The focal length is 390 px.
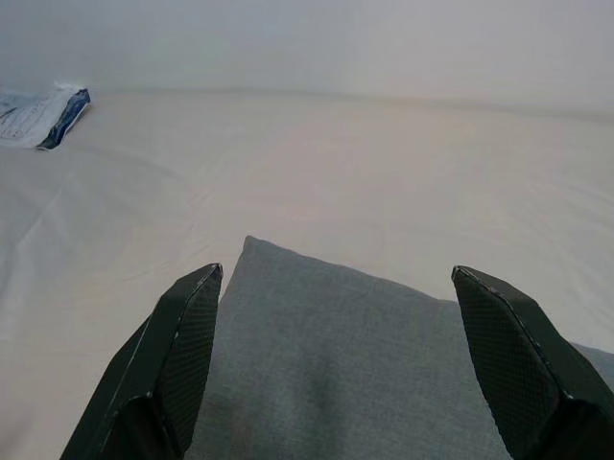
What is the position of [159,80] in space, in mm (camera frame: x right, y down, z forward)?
(-311, -305, 825)

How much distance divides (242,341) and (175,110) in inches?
24.11

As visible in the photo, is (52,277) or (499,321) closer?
(499,321)

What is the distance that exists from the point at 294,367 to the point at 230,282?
0.110 meters

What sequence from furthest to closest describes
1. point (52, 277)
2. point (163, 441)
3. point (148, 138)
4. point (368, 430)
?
point (148, 138) → point (52, 277) → point (368, 430) → point (163, 441)

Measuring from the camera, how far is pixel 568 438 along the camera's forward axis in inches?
2.67

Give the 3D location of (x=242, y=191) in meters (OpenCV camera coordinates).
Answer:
(-0.098, -0.051, 0.594)

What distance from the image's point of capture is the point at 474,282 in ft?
0.329

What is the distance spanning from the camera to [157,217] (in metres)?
0.555

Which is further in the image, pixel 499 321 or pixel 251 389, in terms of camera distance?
pixel 251 389

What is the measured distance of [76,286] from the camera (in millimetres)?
475

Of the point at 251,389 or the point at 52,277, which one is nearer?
the point at 251,389

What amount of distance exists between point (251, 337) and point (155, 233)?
0.287m

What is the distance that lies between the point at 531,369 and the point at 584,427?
0.011 m

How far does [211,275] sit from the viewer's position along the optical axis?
102 mm

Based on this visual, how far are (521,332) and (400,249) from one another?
45.0cm

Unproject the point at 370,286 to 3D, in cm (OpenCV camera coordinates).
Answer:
(5.4, 5.2, 32.8)

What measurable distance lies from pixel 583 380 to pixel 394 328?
0.783 ft

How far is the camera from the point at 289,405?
0.885 feet

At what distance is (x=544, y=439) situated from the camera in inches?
2.77

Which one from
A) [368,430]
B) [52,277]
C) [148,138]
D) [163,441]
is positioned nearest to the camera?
[163,441]

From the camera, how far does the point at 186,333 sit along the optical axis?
0.081m

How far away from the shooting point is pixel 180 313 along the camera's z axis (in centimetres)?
8.1
